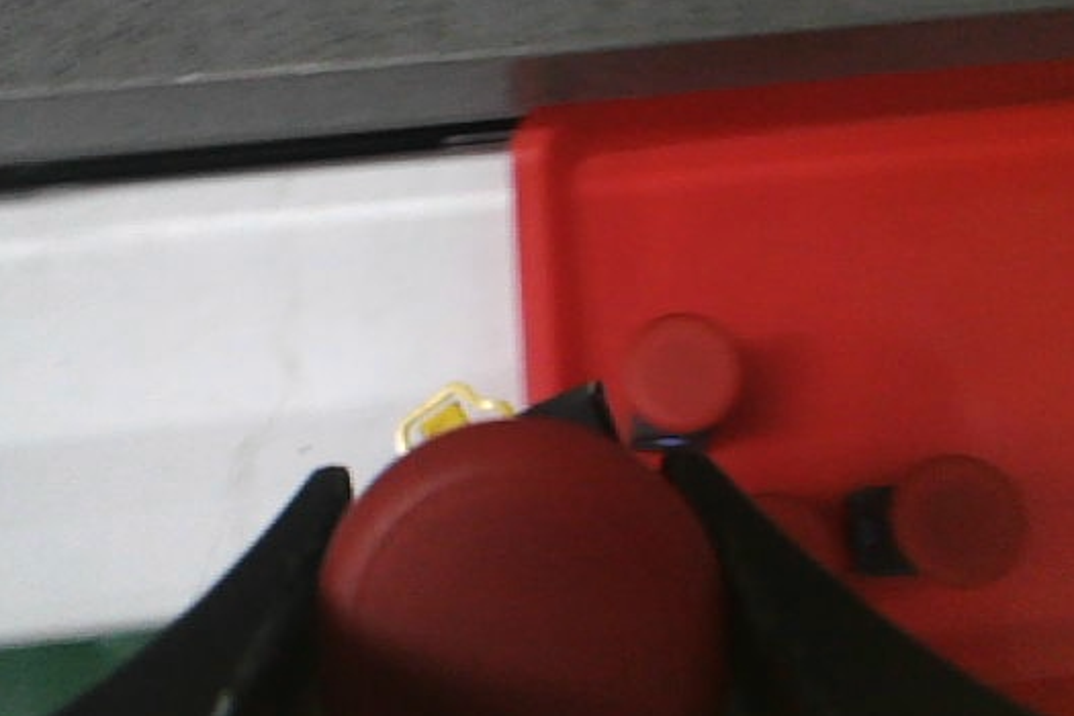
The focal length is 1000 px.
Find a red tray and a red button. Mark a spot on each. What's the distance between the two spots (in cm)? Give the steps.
Red tray: pixel (925, 250), depth ~ 38.8 cm
Red button: pixel (520, 604), depth ~ 8.0 cm
Difference in the image plane ~ 16.2 cm
Depth difference = 38.8 - 8.0 = 30.8 cm
Total distance = sqrt(difference in the image plane**2 + depth difference**2) = sqrt(16.2**2 + 30.8**2) = 34.8 cm
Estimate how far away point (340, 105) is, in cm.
35.1
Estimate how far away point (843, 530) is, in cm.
35.4
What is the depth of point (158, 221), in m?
0.421
